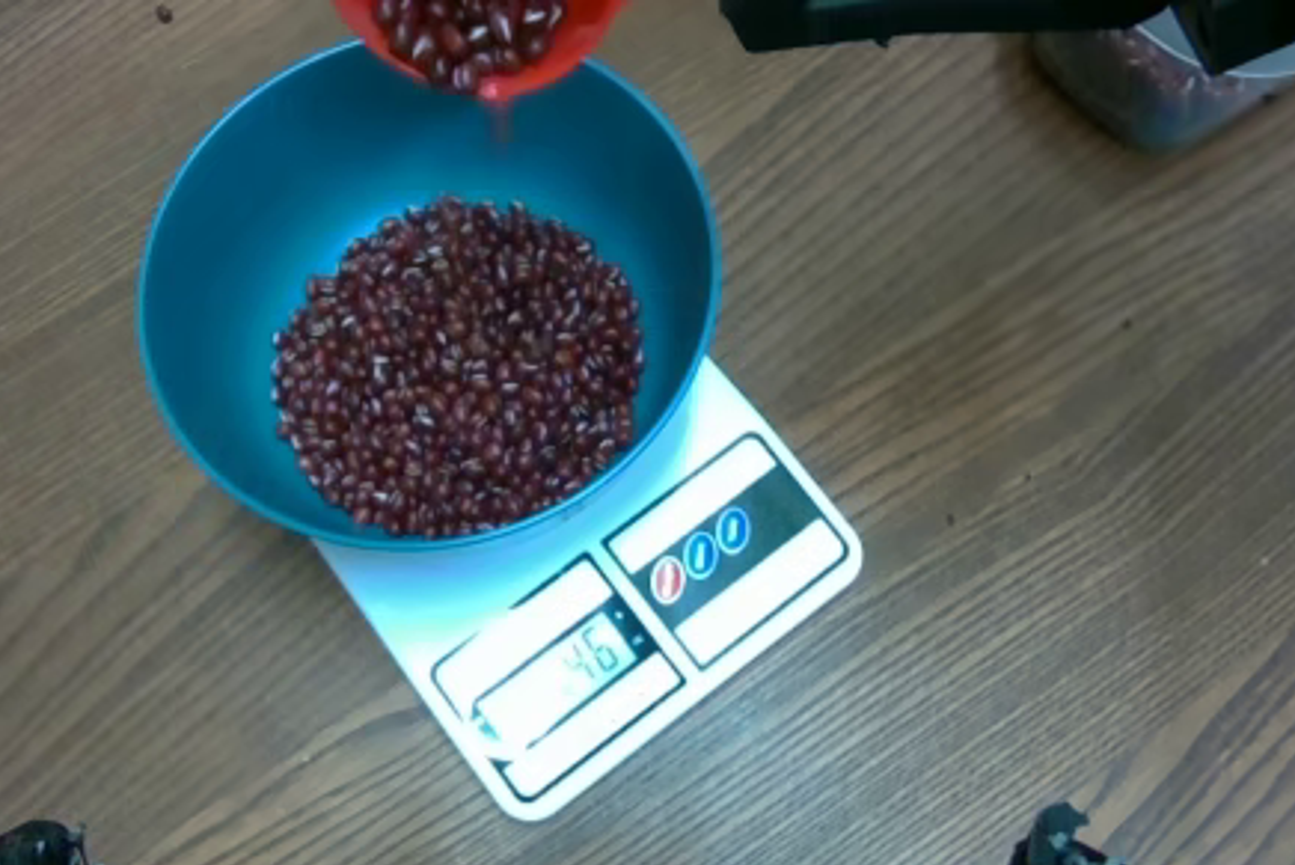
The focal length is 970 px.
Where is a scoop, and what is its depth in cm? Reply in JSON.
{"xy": [539, 78], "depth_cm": 22.0}
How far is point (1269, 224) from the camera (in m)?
0.375
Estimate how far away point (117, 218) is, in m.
0.411
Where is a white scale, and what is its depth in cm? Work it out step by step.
Position in the image: (565, 628)
Edge pixels: (419, 691), (773, 435)
Span in the image = sqrt((773 - 419)^2 + (691 - 435)^2) = 437 px
True span ≈ 15.2 cm
Distance = focal length * true span / span in the image = 970 * 15.2 / 437 = 33.7 cm
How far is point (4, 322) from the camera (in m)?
0.399
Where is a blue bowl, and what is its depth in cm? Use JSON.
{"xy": [340, 147], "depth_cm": 32.3}
